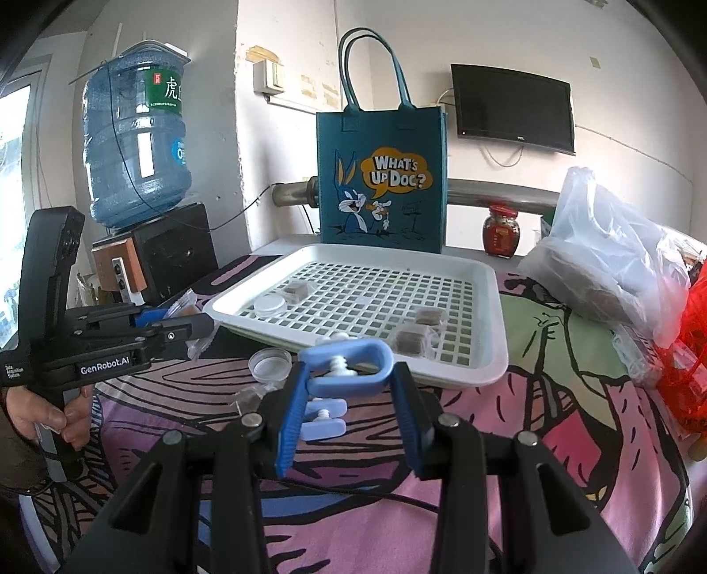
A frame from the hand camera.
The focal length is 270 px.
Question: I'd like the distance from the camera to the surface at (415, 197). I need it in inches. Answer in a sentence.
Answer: The camera sees the surface at (415, 197) at a depth of 18.7in.

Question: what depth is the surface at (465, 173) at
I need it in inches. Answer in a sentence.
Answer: In this image, the depth of the surface at (465, 173) is roughly 53.4in.

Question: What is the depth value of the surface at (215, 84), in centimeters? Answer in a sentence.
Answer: The estimated depth of the surface at (215, 84) from the camera is 42.6cm.

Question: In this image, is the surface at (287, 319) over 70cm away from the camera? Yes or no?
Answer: No.

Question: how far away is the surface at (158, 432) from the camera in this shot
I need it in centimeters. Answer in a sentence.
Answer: The camera sees the surface at (158, 432) at a depth of 16.5cm.

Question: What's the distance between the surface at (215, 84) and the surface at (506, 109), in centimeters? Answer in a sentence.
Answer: A string stretched from the surface at (215, 84) to the surface at (506, 109) would measure 141.9cm.

